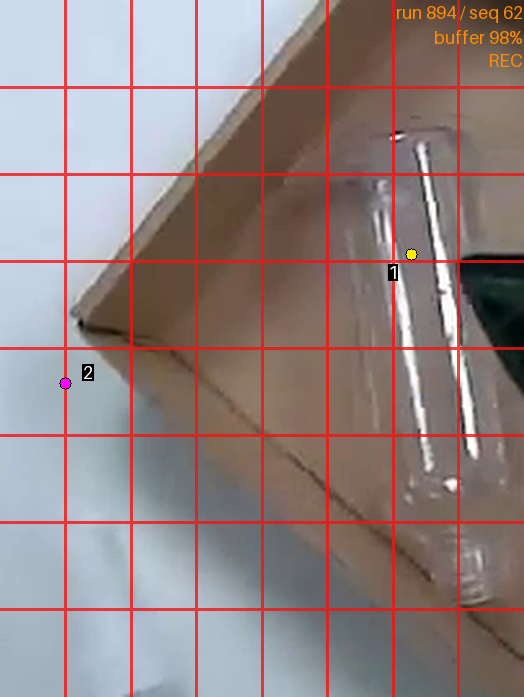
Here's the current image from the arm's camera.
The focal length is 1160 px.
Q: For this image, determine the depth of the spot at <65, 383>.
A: 344 millimetres
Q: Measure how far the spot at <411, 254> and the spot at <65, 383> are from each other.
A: 105 millimetres
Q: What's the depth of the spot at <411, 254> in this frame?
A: 325 millimetres
